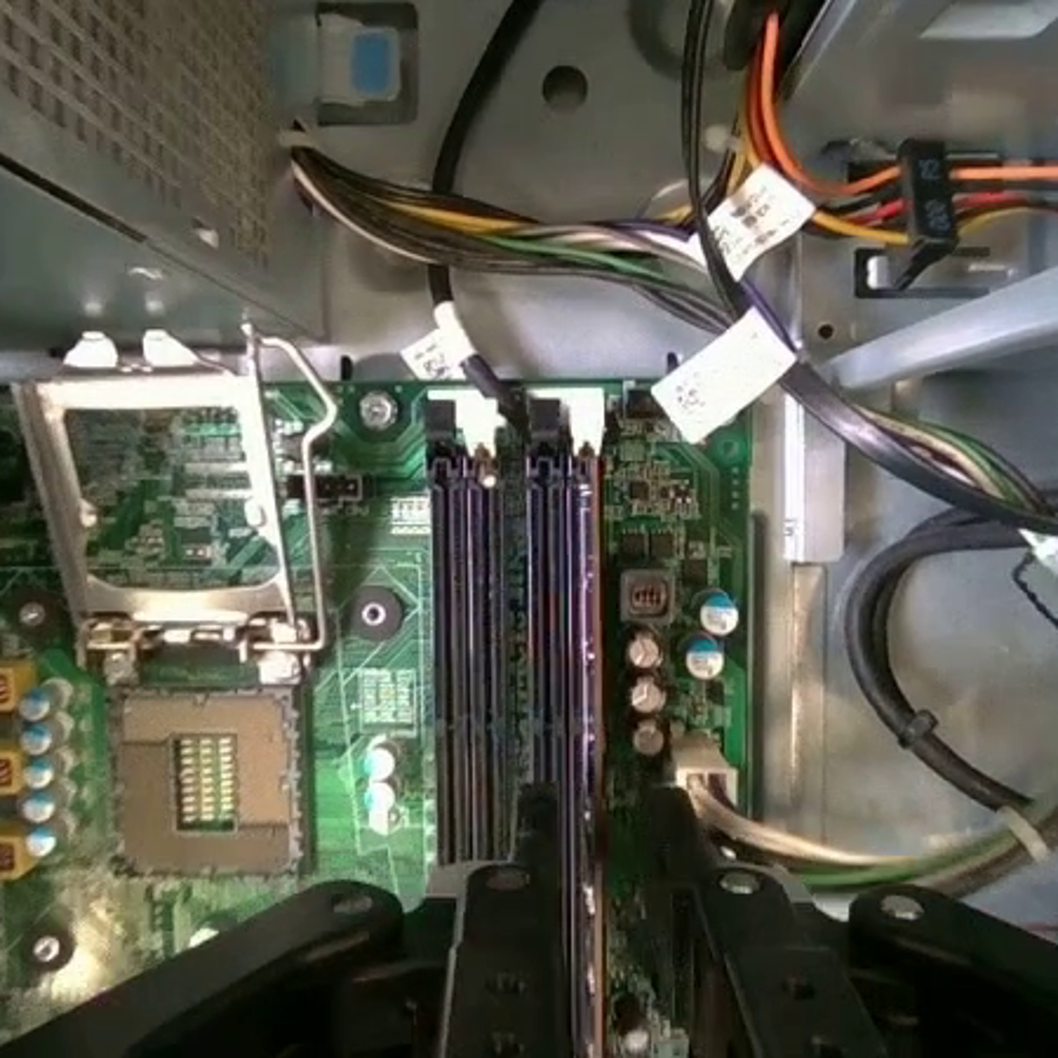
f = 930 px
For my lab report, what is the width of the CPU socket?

3.9 centimetres

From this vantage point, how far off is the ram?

18.5 centimetres

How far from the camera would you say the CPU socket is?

20.2 centimetres

